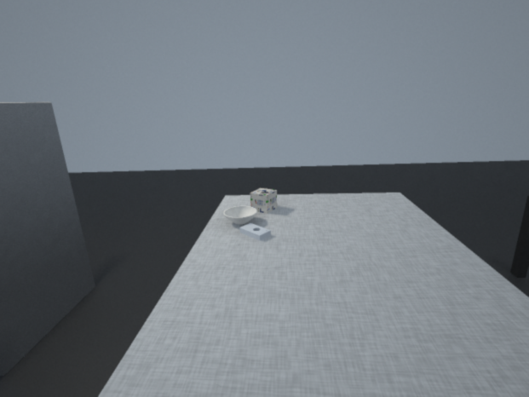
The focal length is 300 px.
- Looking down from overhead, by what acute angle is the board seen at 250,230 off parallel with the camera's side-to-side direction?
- Around 45°.
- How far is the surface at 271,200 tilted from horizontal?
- Around 90°.
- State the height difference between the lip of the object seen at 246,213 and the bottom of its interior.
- Around 3.0 centimeters.
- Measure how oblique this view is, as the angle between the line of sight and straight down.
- Around 72°.
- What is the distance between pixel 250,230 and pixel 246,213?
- Around 14.4 centimeters.
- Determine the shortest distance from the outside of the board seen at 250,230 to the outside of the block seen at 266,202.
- Around 13.2 centimeters.
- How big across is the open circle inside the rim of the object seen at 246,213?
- Around 10.4 centimeters.
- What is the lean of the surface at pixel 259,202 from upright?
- Around 0°.
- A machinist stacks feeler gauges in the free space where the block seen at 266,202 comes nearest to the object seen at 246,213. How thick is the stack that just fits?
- Around 5.1 centimeters.
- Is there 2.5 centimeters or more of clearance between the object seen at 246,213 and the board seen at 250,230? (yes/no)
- No.
